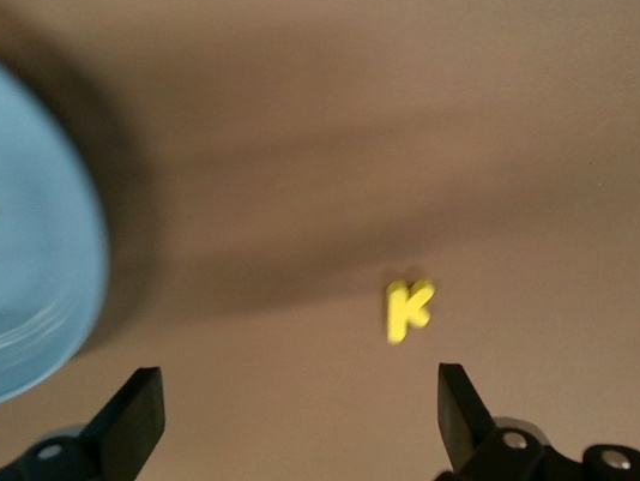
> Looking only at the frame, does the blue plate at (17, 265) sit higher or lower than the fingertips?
higher
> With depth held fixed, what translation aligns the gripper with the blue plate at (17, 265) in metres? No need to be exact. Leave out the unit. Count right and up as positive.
(-0.13, +0.03)
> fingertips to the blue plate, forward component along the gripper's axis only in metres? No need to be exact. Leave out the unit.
0.05
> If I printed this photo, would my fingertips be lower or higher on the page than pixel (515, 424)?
higher
